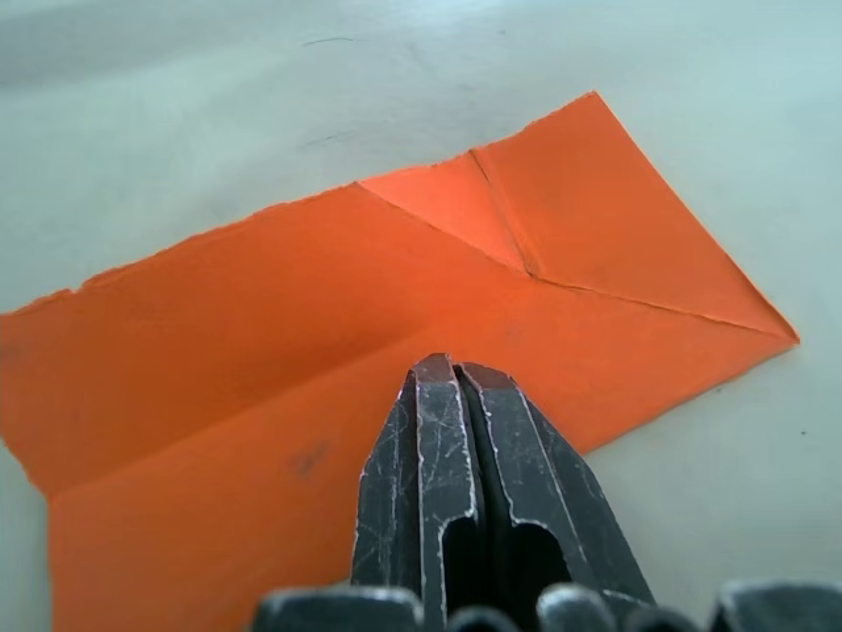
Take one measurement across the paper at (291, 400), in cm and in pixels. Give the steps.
Actual size: about 16.0 cm
Edges: (49, 502), (703, 229)
Size in pixels = sqrt((703 - 49)^2 + (502 - 229)^2) = 709 px
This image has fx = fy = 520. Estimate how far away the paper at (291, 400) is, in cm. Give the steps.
Distance from the camera = focal length * actual size / size in pixels = 520 * 16.0 / 709 = 11.7 cm
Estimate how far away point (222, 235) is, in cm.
11.3
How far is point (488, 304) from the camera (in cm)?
12.1
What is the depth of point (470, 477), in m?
0.064
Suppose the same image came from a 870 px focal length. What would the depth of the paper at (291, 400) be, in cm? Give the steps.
Distance from the camera = focal length * actual size / size in pixels = 870 * 16.0 / 709 = 19.6 cm
